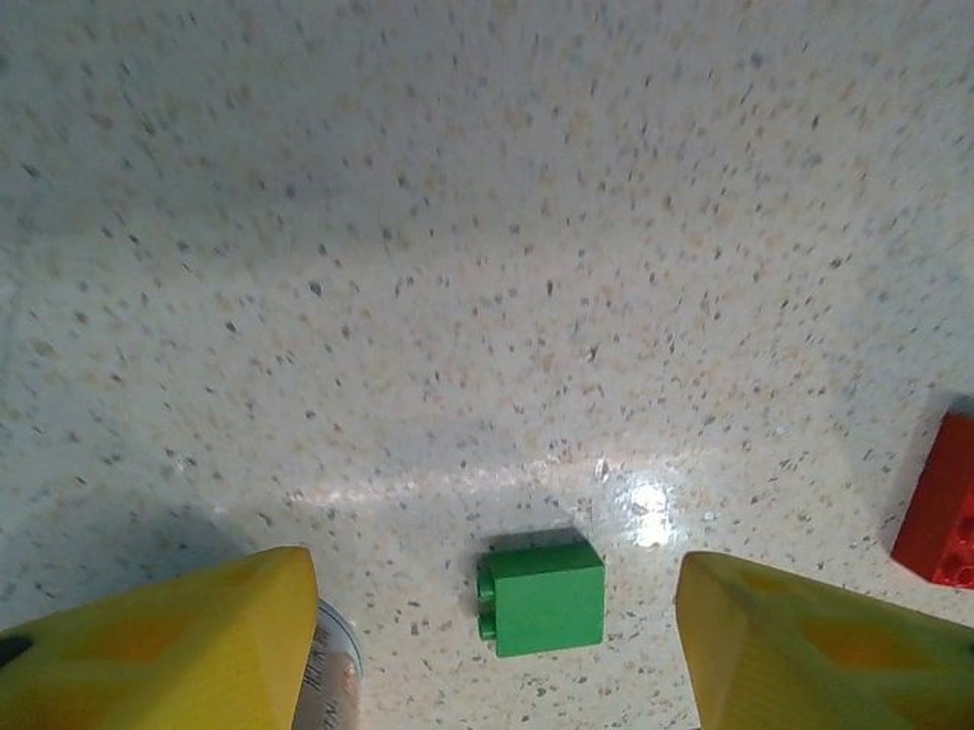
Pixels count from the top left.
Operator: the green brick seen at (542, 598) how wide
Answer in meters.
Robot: approx. 0.045 m
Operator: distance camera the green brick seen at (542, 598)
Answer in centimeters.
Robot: approx. 20.0 cm
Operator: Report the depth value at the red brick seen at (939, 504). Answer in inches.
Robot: approx. 8.9 in
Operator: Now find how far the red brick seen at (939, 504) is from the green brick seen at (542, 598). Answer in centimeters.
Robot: approx. 15.9 cm
